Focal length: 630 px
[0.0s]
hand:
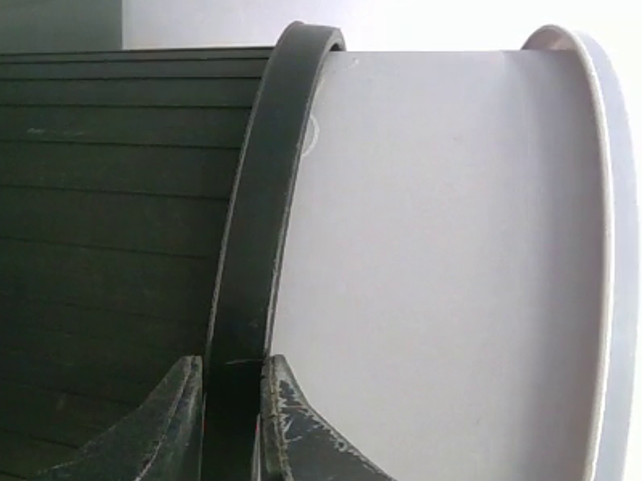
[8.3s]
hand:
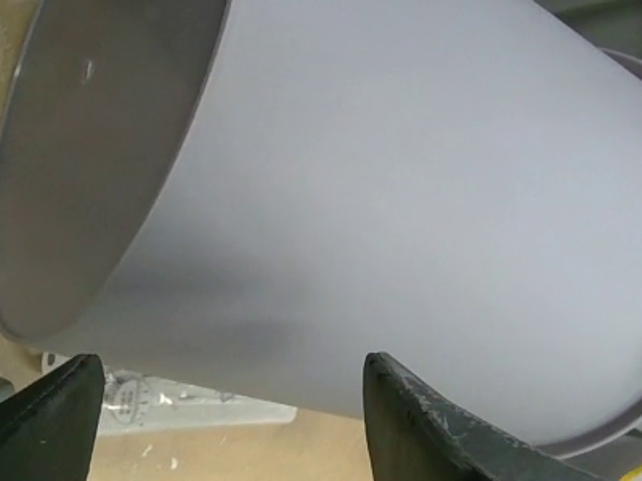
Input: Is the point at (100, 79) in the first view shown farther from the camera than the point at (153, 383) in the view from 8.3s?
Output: no
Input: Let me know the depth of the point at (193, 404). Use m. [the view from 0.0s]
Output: 0.111 meters
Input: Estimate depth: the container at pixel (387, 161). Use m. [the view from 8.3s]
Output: 0.170 meters
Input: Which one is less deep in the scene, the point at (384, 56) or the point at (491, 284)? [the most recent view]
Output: the point at (384, 56)
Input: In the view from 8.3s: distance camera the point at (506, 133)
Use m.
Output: 0.193 meters
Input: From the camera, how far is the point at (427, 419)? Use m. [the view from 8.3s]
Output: 0.102 meters
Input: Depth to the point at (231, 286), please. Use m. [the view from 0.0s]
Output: 0.137 meters
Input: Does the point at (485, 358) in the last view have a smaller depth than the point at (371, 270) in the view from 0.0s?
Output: no
